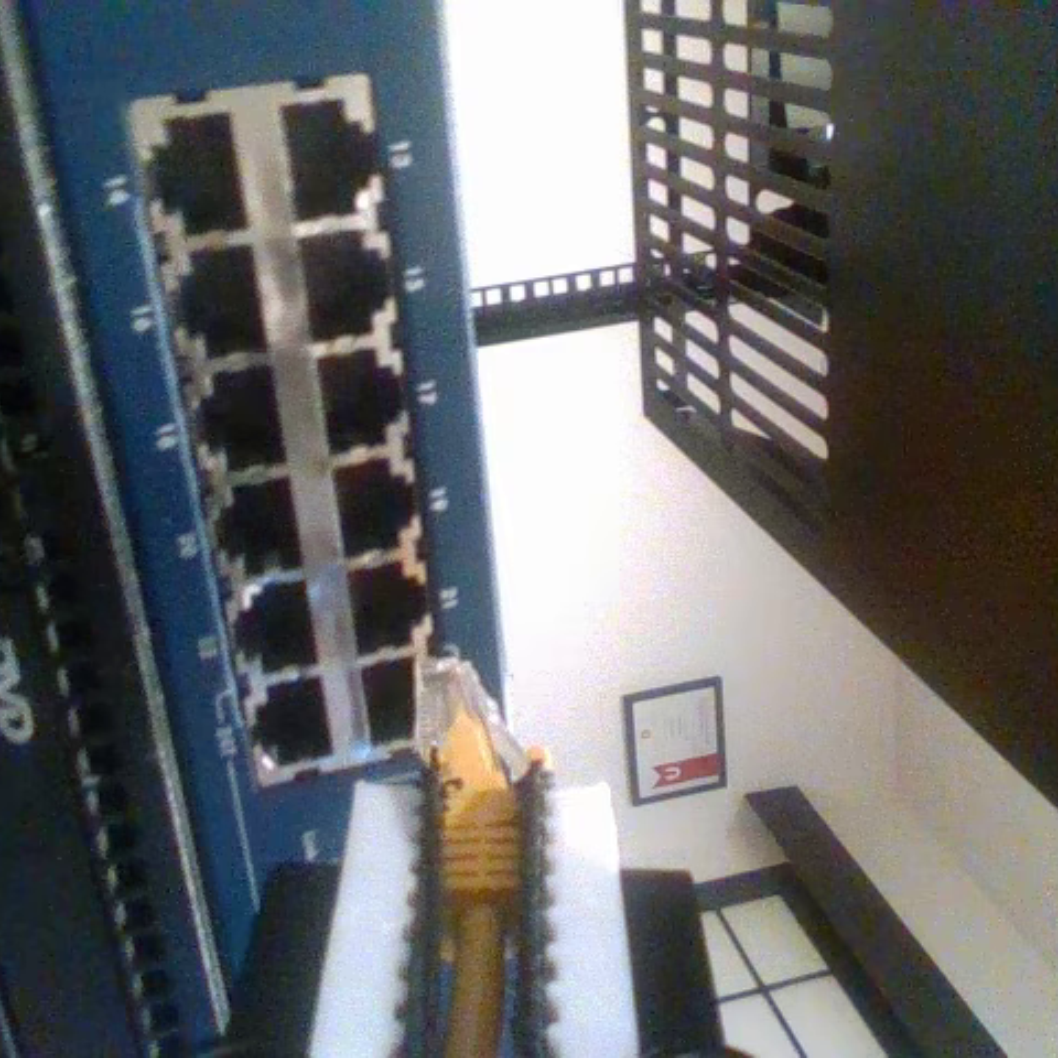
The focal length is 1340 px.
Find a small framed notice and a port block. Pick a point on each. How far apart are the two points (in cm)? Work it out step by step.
Small framed notice: at (673, 743), depth: about 402.8 cm
Port block: at (285, 439), depth: about 15.7 cm
Difference in the image plane: about 87.4 cm
Depth difference = 402.8 - 15.7 = 387.1 cm
Distance = sqrt(difference in the image plane^2 + depth difference^2) = sqrt(87.4^2 + 387.1^2) = 396.8 cm
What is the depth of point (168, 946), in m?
0.167
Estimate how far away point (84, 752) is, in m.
0.154
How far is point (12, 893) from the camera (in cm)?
15.9
